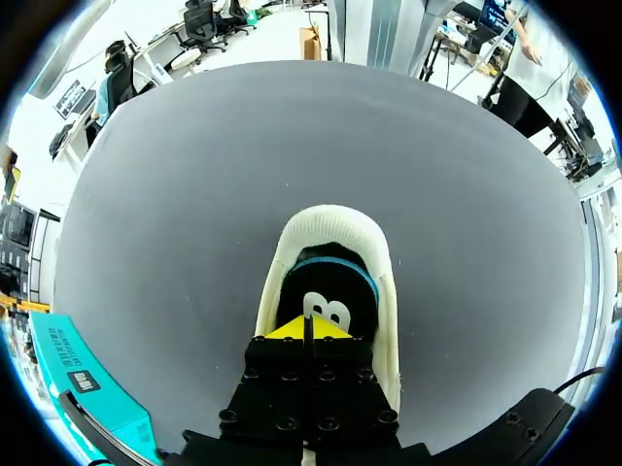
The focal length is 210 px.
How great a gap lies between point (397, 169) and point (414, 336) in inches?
7.06

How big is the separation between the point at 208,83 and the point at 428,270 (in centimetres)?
49.3

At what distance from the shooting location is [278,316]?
107 mm

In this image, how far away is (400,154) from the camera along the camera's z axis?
215mm

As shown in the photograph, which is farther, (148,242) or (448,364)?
(148,242)

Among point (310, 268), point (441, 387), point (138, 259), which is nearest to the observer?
point (310, 268)

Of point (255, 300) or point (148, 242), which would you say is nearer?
point (255, 300)

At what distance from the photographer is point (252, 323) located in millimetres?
179

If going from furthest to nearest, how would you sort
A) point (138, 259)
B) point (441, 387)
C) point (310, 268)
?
point (138, 259), point (441, 387), point (310, 268)

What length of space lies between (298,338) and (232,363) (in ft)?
0.452

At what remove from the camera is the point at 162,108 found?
0.296m

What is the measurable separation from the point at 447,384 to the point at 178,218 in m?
0.369

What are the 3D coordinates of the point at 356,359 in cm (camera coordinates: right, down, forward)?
(1.8, 4.8, 6.9)

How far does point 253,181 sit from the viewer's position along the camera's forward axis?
0.217 metres

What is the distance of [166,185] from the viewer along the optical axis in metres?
0.230

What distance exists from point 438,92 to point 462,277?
1.085 feet

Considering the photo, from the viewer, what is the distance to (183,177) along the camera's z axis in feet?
0.755

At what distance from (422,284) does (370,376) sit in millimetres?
144

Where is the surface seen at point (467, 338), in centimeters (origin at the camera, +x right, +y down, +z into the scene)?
(17.3, 11.0, 15.5)

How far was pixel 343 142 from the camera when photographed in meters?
0.224

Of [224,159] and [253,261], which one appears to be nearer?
[253,261]

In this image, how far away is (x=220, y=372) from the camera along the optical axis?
0.166 m

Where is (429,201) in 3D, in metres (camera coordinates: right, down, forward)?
(0.132, -0.041, 0.198)
